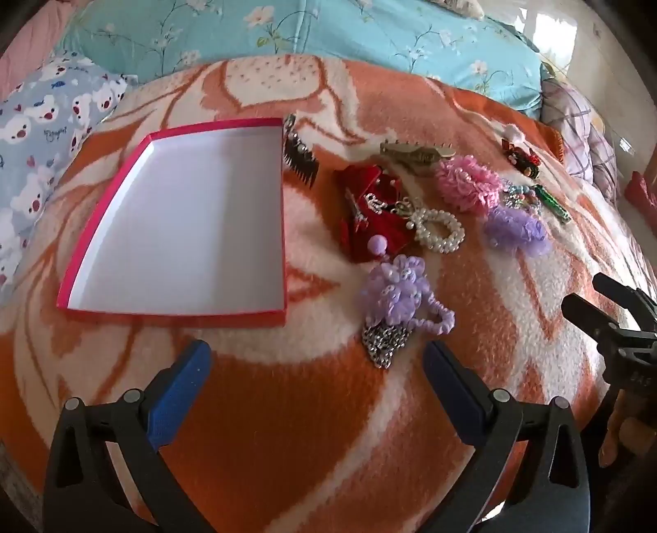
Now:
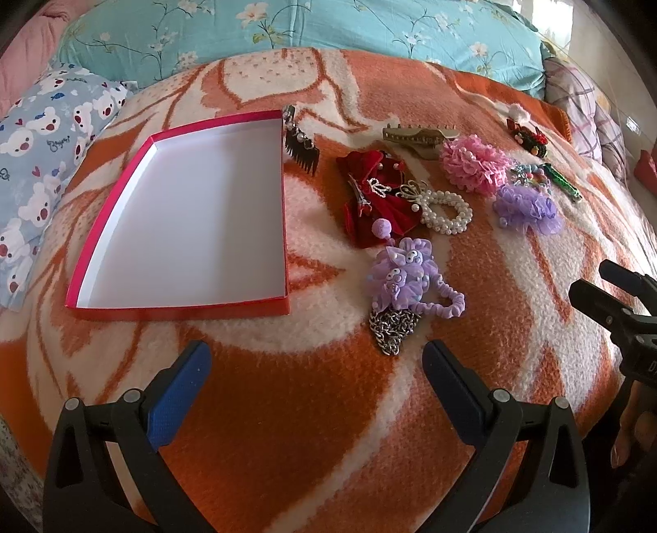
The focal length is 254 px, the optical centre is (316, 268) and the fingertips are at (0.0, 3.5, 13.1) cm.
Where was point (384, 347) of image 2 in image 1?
[376, 361]
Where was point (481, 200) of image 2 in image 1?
[473, 220]
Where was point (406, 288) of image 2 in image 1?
[399, 305]
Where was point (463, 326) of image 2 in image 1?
[451, 342]
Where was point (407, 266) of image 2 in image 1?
[401, 283]
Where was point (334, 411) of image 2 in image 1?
[327, 421]
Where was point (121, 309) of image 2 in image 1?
[114, 313]
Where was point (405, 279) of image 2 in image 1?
[399, 296]
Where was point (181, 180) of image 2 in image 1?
[179, 183]
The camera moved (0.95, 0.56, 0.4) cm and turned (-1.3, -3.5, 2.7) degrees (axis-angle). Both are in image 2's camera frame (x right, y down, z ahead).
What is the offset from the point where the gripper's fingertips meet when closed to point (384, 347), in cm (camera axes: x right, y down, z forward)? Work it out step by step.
Same point in image 1: (376, 361)
Lens distortion: small
With the camera's turn undone = (376, 361) rotated by (1.3, 3.5, -2.7) degrees = (396, 353)
Parallax in x = 396 - 384 = 12 px
Pixels from centre = 396 - 316 = 80 px
Depth = (focal length · move right - pixels from centre · move ahead) / parallax = (254 · 0.95 - 80 · 0.4) / 12 = (241.3 - 32) / 12 = 209.3 / 12 = 17.4 cm
Right of the camera ≈ 5.0 cm
Down from the camera ≈ 5.8 cm
Offset = (right, down, depth) - fingertips = (5.0, 5.8, 17.4) - (0.0, 3.5, 13.1) = (5.0, 2.3, 4.3) cm
Between the fingers? no
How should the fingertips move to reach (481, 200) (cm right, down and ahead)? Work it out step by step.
Same point in image 1: (473, 220)
Lens distortion: too large to triangulate
Estimated depth ≈ 22.9 cm
Right of the camera ≈ 18.2 cm
Down from the camera ≈ -7.5 cm
Offset = (right, down, depth) - fingertips = (18.2, -7.5, 22.9) - (0.0, 3.5, 13.1) = (18.2, -11.0, 9.8) cm
Between the fingers? no
